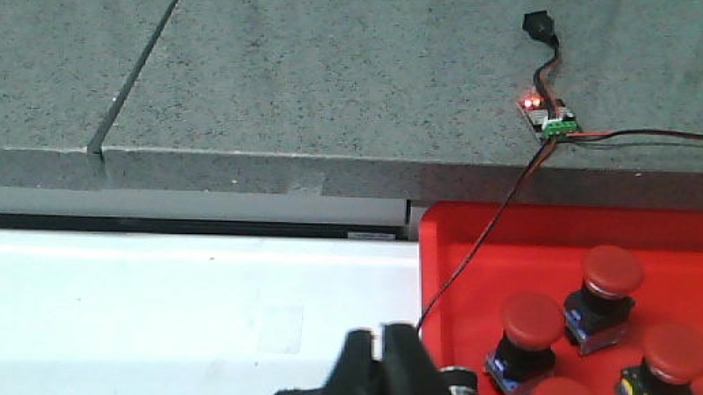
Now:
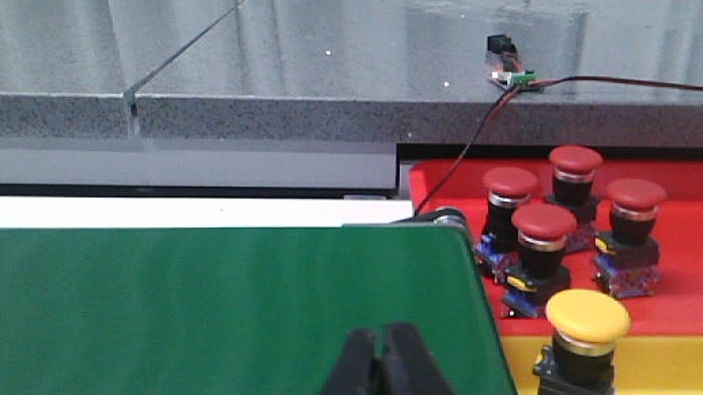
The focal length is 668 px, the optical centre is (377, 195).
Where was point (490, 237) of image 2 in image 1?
[504, 365]
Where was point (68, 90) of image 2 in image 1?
[24, 139]
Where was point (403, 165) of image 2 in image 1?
[414, 207]
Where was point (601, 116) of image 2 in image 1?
[649, 182]
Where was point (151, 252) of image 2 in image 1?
out of view
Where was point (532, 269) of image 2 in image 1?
out of view
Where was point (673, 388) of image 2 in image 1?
out of view
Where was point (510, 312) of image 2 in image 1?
out of view
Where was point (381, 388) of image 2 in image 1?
on the gripper
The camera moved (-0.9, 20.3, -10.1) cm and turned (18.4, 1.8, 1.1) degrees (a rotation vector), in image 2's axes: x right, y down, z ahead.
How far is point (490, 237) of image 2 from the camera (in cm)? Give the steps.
Same point in image 1: (504, 365)
Lens distortion: small
With the camera's turn undone = (504, 365) rotated by (-18.4, -1.8, -1.1) degrees = (506, 619)
Disparity in y = 619 - 237 = 382 px
Pixels from centre = 619 - 195 = 424 px
Depth = (focal length * move down - pixels from centre * move ahead) / disparity = (668 * 20.3 - 424 * (-10.1)) / 382 = (13560.4 - (-4282.4)) / 382 = 17842.8 / 382 = 46.7 cm
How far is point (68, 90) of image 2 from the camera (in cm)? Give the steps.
Same point in image 1: (24, 139)
Lens distortion: small
With the camera's turn undone = (24, 139) rotated by (-18.4, -1.8, -1.1) degrees = (-12, 365)
Disparity in y = 365 - 90 = 275 px
Pixels from centre = 365 - 195 = 170 px
Depth = (focal length * move down - pixels from centre * move ahead) / disparity = (668 * 20.3 - 170 * (-10.1)) / 275 = (13560.4 - (-1717)) / 275 = 15277.4 / 275 = 55.6 cm
